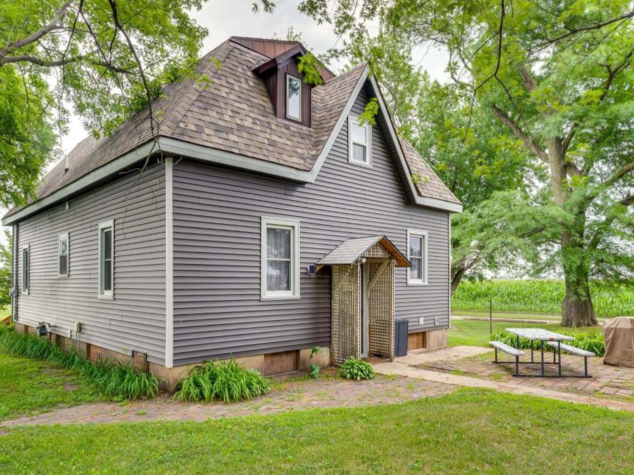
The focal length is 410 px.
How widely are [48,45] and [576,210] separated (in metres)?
19.9

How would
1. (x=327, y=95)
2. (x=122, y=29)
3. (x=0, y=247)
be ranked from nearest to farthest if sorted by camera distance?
(x=122, y=29) < (x=327, y=95) < (x=0, y=247)

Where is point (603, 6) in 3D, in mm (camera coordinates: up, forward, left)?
(3004, 6057, -3659)

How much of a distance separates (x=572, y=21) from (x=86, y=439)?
8966 mm

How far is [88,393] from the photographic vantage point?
700 centimetres

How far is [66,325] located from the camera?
34.3 feet

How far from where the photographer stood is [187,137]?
6994 millimetres

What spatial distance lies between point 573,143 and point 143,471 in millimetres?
20835

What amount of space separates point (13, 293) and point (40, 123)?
9451 millimetres

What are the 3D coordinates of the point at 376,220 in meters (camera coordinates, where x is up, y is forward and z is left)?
(0.44, 11.39, -1.49)

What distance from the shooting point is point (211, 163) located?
7666 millimetres

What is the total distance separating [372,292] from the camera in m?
10.8

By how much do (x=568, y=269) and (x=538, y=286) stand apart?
11.9 meters

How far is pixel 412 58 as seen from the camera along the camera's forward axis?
5.96 m

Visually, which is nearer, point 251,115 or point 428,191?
point 251,115

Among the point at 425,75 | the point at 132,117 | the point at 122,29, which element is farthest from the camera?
the point at 132,117

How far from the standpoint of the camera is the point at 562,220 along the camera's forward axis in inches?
700

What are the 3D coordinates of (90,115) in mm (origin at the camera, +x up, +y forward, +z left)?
(2784, 8801, 5195)

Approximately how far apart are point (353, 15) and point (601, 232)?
1732 cm

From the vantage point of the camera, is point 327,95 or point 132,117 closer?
point 132,117

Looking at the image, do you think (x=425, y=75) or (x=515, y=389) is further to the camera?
(x=515, y=389)

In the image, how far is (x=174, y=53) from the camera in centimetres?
795

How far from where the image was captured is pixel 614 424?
5680mm
